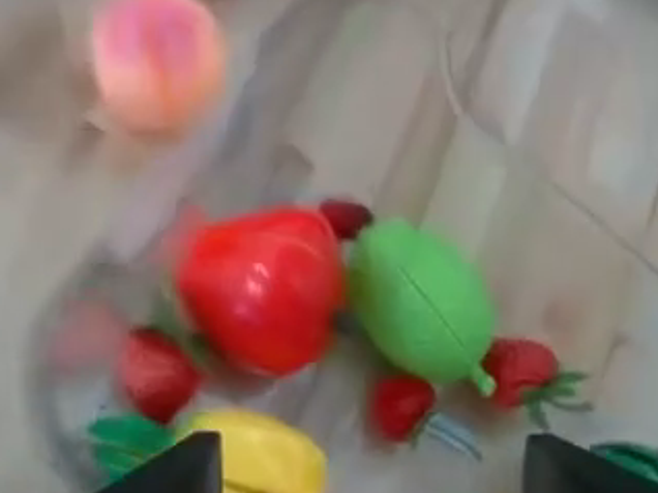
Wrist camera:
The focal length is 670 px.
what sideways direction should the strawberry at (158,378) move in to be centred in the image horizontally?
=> right
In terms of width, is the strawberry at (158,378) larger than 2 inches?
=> No
